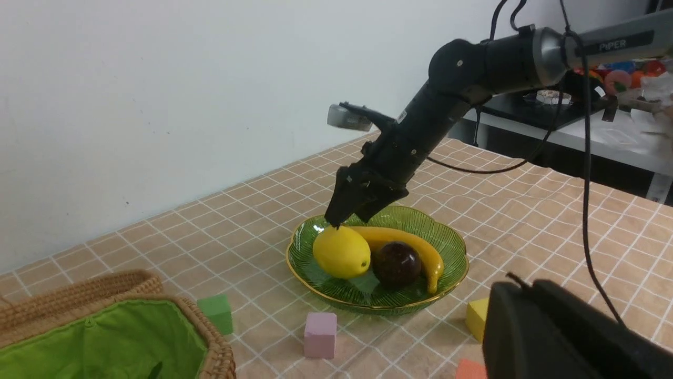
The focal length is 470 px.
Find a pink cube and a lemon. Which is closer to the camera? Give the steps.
Pink cube: at (321, 320), depth ~ 52.5 cm
Lemon: at (342, 253), depth ~ 60.2 cm
Depths: 52.5 < 60.2
Closer: pink cube
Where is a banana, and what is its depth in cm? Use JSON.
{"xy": [379, 236], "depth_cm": 65.7}
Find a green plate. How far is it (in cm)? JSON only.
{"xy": [356, 295], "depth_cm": 59.5}
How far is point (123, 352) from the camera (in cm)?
43.0
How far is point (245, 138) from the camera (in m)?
0.854
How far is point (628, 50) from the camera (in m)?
0.420
